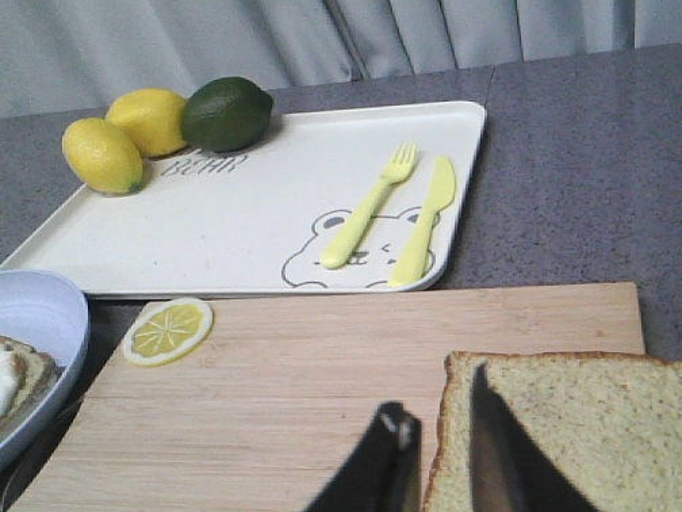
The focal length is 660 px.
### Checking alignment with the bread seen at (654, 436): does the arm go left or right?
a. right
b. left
a.

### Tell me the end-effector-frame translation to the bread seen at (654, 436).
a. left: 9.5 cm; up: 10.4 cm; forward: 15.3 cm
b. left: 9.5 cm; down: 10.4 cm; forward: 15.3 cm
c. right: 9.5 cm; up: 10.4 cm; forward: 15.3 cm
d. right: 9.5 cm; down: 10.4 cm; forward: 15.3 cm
d.

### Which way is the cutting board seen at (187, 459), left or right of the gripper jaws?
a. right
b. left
b.

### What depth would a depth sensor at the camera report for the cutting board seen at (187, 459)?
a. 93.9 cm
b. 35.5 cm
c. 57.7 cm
b.

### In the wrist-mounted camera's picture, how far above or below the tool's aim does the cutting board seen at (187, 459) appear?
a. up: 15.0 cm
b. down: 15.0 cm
b.

